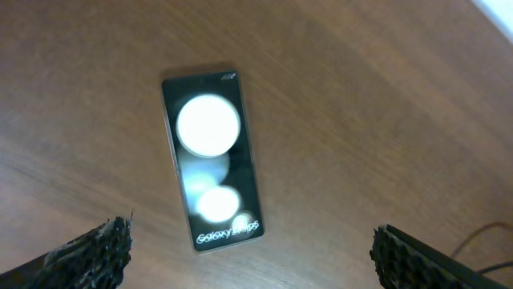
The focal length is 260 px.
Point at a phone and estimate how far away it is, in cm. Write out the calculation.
Location: (205, 116)
Endpoints: (198, 75), (226, 246)
Span in the image = sqrt((226 - 198)^2 + (246 - 75)^2) = 173 px
Actual span ≈ 16.4 cm
Distance from the camera = focal length * actual span / span in the image = 260 * 16.4 / 173 = 24.6 cm
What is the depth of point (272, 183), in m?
0.266
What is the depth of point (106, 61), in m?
0.224
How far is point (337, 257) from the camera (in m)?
0.289
